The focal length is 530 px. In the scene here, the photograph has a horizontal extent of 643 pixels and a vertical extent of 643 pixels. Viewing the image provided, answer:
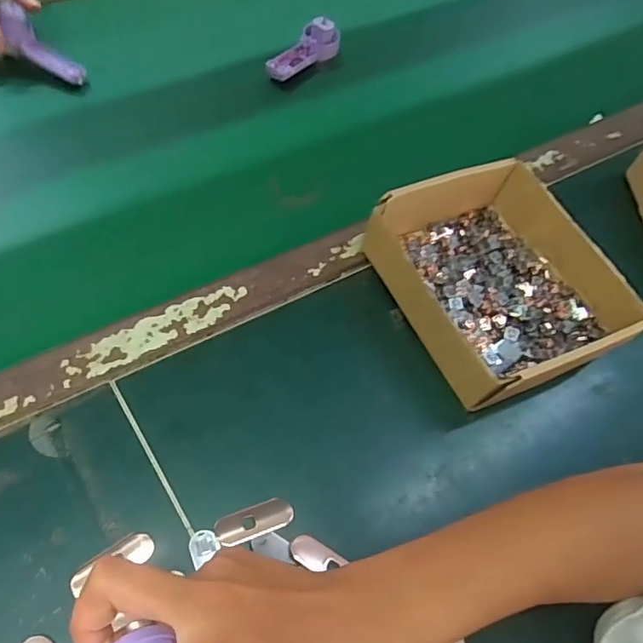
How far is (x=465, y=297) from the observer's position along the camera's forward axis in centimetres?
43.0

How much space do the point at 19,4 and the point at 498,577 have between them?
1.971 feet

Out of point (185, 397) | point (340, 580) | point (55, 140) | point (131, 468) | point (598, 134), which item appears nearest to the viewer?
point (340, 580)

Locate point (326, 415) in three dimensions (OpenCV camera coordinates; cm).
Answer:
(0.3, 6.9, 37.6)

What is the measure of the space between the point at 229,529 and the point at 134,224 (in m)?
0.273

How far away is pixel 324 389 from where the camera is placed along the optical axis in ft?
1.265

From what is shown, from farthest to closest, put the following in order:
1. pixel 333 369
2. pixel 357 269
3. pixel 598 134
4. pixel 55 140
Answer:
pixel 598 134 → pixel 55 140 → pixel 357 269 → pixel 333 369

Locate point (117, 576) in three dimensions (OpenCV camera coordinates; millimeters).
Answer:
(-80, 100, 188)

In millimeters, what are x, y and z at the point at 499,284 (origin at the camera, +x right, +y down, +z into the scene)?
(137, -25, 445)

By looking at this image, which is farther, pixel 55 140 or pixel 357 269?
pixel 55 140

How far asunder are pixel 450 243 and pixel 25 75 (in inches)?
16.62

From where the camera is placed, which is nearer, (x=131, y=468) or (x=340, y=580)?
(x=340, y=580)

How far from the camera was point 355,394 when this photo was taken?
0.389 metres

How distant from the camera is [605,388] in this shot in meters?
0.438

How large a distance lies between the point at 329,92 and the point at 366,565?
465mm

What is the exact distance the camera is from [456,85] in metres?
0.603

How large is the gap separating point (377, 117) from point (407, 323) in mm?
231

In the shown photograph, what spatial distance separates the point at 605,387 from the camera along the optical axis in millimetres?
438

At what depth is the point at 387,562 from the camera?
250 mm

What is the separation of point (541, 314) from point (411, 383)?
11.4 cm

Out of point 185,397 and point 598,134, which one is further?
point 598,134

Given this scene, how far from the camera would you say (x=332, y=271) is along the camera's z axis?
1.433 ft

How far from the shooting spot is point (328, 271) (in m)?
0.436
